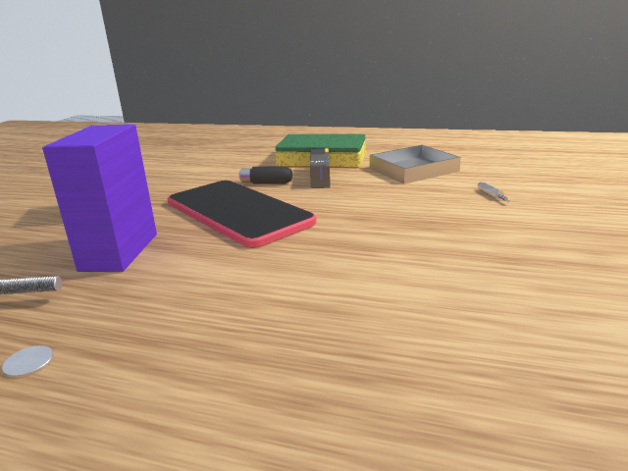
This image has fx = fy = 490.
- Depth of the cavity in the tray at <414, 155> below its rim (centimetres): 1.4
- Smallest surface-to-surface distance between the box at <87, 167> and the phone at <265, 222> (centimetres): 3.7
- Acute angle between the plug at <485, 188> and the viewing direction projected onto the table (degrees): 14
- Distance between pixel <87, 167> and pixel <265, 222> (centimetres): 13.8
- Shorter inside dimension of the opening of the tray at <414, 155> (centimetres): 6.0
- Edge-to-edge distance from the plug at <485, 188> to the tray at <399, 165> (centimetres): 5.2
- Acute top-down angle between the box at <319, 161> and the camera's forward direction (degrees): 1
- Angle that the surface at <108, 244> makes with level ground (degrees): 90
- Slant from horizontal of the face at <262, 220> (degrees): 0
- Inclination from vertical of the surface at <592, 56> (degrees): 0
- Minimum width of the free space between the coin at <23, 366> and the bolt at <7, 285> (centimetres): 4.8
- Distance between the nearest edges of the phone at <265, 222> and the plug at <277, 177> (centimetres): 1.0
